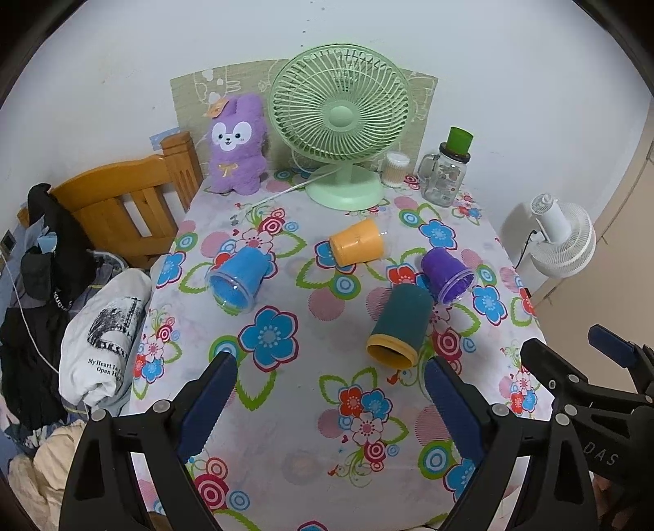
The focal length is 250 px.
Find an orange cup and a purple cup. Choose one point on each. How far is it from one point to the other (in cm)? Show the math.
Orange cup: at (362, 242), depth ≈ 37.4 cm
Purple cup: at (450, 279), depth ≈ 33.2 cm
Difference in the image plane ≈ 13.6 cm
Depth difference = 37.4 - 33.2 = 4.2 cm
Total distance = sqrt(difference in the image plane^2 + depth difference^2) = sqrt(13.6^2 + 4.2^2) = 14.2 cm
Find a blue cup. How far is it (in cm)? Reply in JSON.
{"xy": [235, 282], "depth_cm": 30.2}
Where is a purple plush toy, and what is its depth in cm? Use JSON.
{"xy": [237, 133], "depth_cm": 42.0}
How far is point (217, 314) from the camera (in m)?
0.35
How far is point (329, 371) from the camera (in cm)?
31.5
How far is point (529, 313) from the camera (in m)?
0.38
